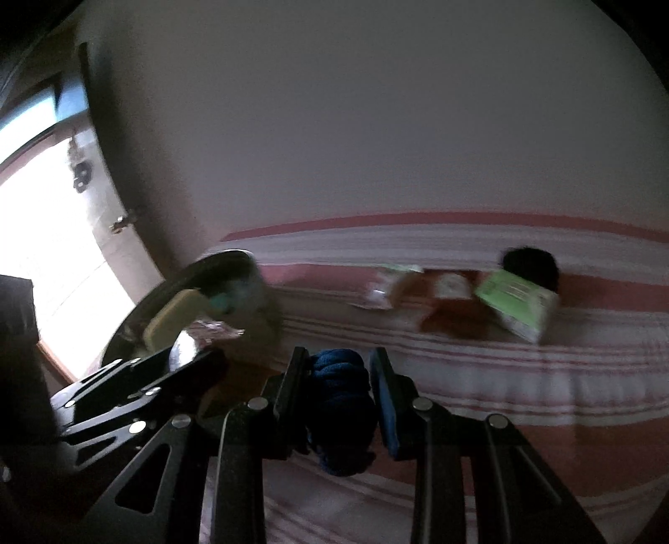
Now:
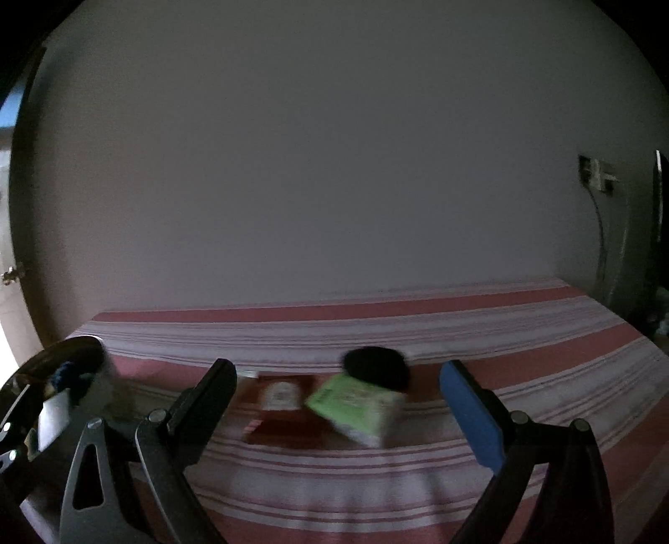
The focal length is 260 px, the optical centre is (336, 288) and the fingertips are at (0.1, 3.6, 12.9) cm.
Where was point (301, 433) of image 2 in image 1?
[468, 323]
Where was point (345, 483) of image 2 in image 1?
[504, 373]
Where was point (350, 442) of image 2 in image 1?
[510, 335]
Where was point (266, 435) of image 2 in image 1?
[436, 324]
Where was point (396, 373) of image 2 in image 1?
[550, 274]
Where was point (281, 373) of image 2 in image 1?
[443, 268]
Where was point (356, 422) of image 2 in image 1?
[520, 314]
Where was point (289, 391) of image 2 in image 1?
[459, 282]
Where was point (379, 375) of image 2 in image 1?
[537, 274]
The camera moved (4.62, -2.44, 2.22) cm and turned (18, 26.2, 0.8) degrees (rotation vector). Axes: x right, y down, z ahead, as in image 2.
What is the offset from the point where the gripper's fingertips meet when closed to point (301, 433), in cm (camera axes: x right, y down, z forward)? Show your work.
In image 1: (468, 323)
Lens distortion: too large to triangulate
Depth by eye ~ 19.3 cm
Right of the camera ~ -3.0 cm
Down from the camera ~ 12.2 cm
From the fingertips = (right, down, depth) - fingertips = (-3.0, 12.2, 19.3) - (0.1, 3.6, 12.9) = (-3.1, 8.6, 6.4) cm
Between the fingers? no
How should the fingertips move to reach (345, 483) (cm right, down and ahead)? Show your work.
In image 1: (504, 373)
Lens distortion: too large to triangulate
Depth by eye ~ 15.1 cm
Right of the camera ~ 0.6 cm
Down from the camera ~ 14.3 cm
From the fingertips = (right, down, depth) - fingertips = (0.6, 14.3, 15.1) - (0.1, 3.6, 12.9) = (0.5, 10.7, 2.2) cm
Between the fingers? no
